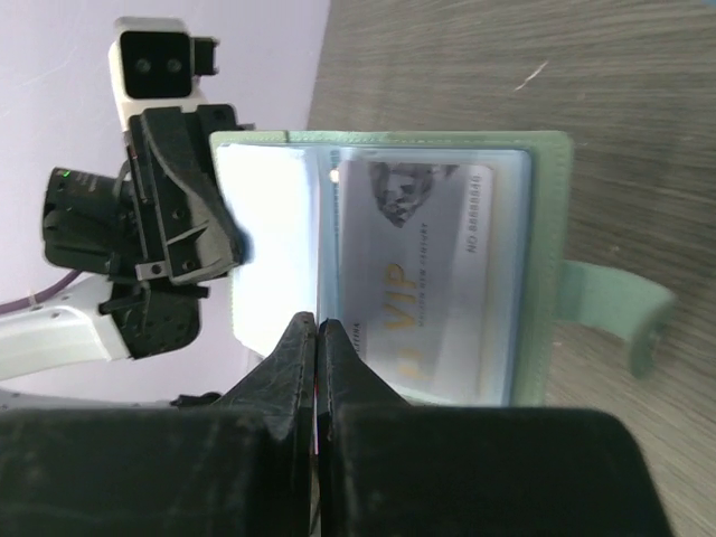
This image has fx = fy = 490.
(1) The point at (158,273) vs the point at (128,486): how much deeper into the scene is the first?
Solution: 243 mm
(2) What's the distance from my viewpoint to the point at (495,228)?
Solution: 143 mm
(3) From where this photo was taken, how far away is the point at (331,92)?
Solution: 577 mm
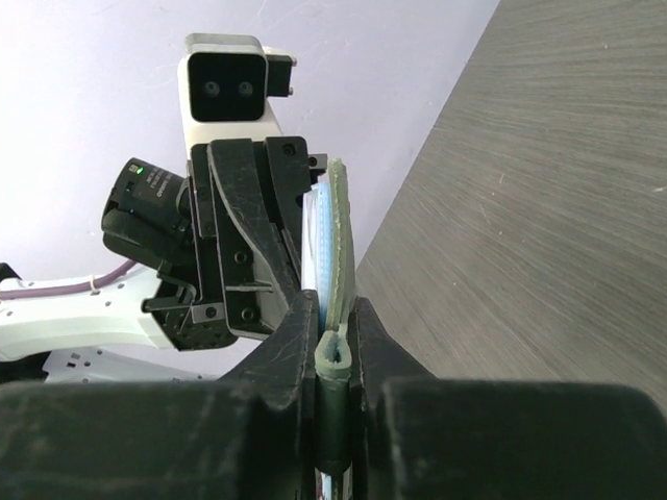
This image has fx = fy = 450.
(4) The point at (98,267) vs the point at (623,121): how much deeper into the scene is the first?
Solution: 404 mm
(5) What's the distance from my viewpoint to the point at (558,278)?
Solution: 341 mm
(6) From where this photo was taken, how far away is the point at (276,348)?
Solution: 95 mm
